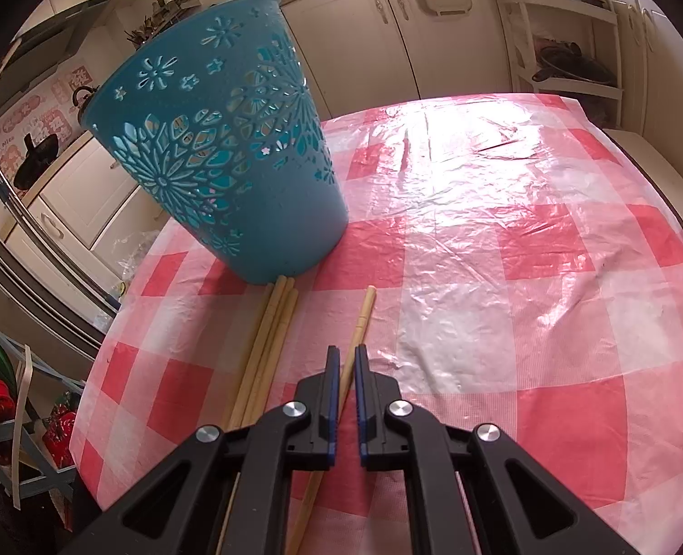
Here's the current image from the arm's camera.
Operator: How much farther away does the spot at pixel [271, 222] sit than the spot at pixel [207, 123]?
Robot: About 2 inches
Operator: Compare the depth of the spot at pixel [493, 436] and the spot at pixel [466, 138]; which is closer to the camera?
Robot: The spot at pixel [493, 436]
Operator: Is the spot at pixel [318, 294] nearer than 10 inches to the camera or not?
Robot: Yes
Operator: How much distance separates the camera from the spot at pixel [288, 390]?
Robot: About 5 inches
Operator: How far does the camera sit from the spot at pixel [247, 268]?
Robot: About 7 inches
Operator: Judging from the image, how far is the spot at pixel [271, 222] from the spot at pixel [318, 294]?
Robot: About 2 inches
